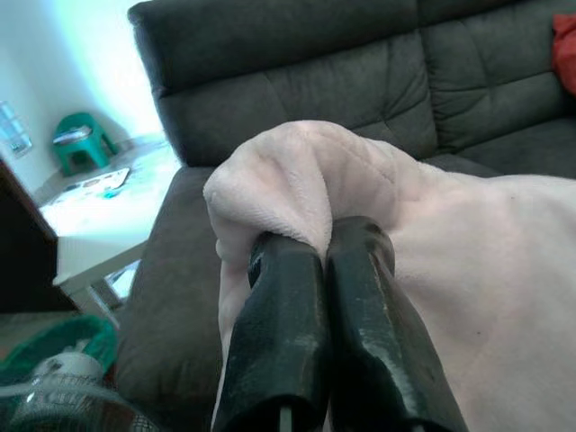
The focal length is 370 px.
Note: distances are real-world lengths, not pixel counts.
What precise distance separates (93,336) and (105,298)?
0.39 m

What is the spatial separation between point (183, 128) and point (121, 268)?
19.20 inches

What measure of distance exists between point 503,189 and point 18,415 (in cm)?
62.9

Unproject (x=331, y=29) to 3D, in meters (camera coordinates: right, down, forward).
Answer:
(0.099, -0.432, 0.851)

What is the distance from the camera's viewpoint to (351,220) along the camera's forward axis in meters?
0.10

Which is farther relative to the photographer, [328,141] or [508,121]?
[508,121]

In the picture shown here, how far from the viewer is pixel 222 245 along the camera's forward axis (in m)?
0.11

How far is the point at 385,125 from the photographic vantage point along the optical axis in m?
0.91

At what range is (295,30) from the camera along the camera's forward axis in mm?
838

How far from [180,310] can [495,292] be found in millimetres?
420

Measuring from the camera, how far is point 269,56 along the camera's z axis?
0.86 metres

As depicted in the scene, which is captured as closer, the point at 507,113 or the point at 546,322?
the point at 546,322

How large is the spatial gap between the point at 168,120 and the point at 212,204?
857 mm

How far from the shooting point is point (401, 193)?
0.395ft

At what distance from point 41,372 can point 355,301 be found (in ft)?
2.38

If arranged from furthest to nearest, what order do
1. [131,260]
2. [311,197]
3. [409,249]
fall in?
[131,260] > [409,249] > [311,197]

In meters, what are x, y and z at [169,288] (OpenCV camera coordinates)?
(-0.163, 0.103, 0.495)

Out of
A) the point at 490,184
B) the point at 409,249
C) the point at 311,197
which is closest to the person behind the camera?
the point at 311,197

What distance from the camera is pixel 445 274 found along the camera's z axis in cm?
10.5

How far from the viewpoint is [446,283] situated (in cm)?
10.4

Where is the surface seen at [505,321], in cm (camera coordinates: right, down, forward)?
(6.0, 3.0, 9.9)

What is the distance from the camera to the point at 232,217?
0.306 ft

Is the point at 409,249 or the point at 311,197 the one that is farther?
the point at 409,249
